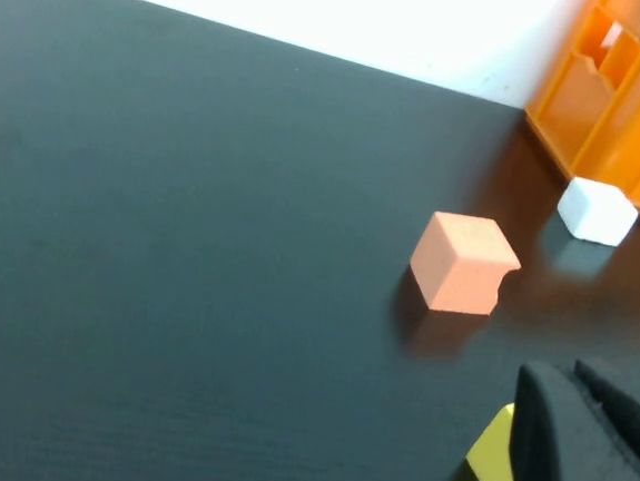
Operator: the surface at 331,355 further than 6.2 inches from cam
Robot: yes
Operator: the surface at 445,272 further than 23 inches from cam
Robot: no
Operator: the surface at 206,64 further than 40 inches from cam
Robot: no
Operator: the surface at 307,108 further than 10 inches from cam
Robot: yes
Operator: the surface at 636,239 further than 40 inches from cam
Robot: no
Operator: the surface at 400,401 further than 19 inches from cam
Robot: no
